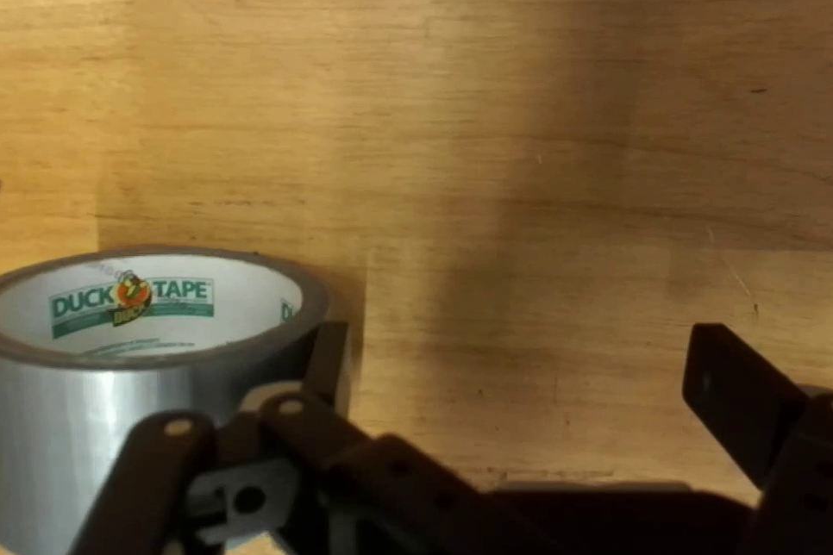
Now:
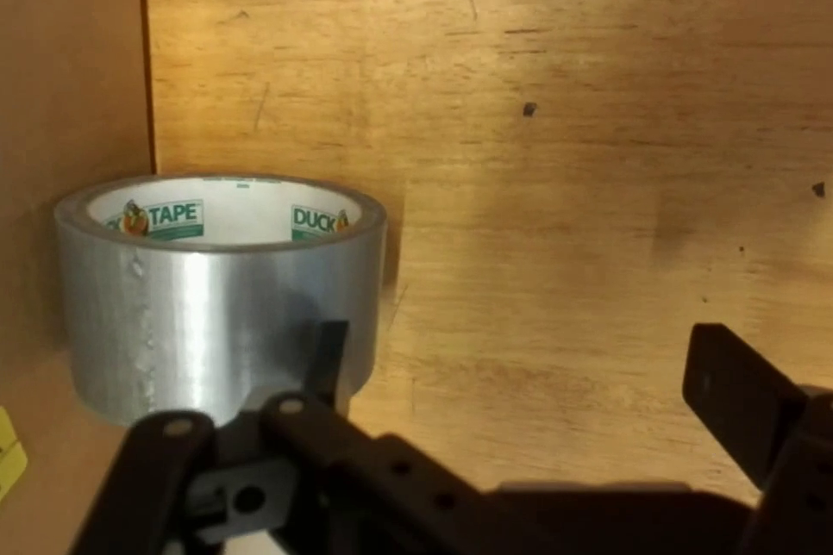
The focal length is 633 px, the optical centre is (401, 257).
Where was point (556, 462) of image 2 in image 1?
hidden
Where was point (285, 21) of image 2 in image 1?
out of view
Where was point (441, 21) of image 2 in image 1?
out of view
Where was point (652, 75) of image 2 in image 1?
[90, 149]
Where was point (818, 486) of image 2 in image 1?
on the gripper
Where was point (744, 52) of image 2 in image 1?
[161, 128]
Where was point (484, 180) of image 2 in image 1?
out of view
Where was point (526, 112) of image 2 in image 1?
out of view
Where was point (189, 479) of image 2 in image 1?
on the gripper
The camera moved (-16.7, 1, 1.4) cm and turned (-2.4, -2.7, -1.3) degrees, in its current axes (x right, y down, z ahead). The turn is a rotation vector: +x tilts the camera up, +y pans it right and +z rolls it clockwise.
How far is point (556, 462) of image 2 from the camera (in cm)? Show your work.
In image 1: hidden, so can't triangulate
Estimated depth ≈ 24.3 cm
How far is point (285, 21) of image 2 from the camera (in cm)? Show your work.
In image 1: out of view, so can't triangulate
Estimated depth ≈ 20.9 cm
